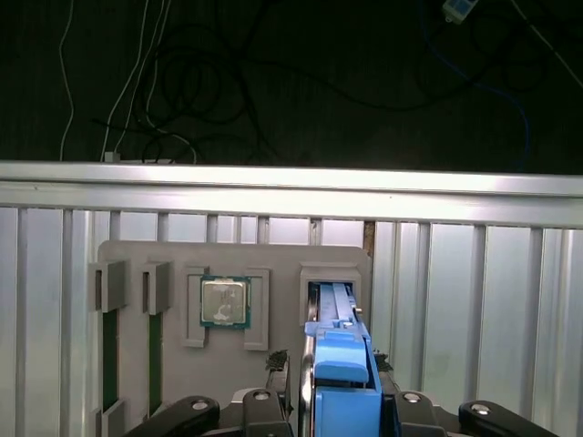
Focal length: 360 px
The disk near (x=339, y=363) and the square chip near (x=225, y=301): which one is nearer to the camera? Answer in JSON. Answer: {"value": "disk"}
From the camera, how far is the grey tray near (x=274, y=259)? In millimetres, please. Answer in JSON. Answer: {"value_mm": 265}
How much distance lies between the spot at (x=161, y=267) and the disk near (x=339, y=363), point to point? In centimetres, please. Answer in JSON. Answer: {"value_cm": 18.3}
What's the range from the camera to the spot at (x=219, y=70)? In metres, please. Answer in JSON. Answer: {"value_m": 1.114}
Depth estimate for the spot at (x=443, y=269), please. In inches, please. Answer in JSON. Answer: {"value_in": 10.4}
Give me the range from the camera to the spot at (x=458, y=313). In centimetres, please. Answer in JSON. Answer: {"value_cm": 26.4}
